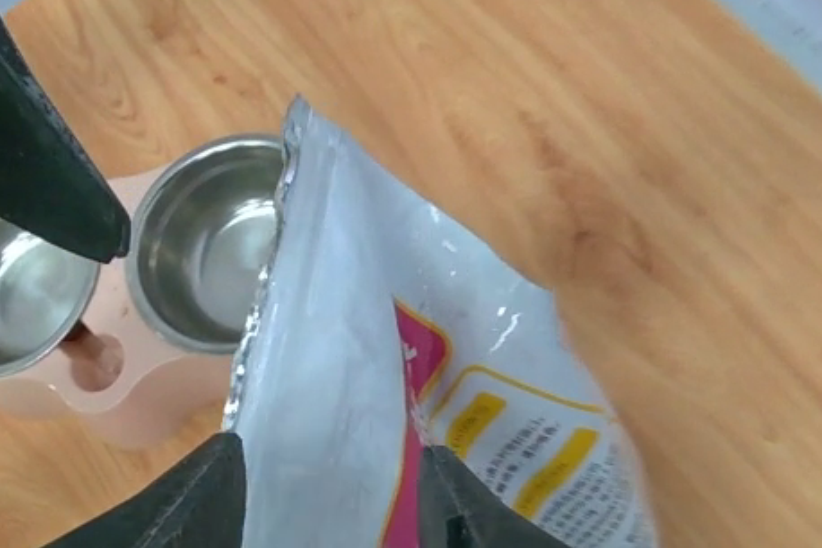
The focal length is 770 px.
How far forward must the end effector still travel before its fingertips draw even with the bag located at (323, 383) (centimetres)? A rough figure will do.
About 2 centimetres.
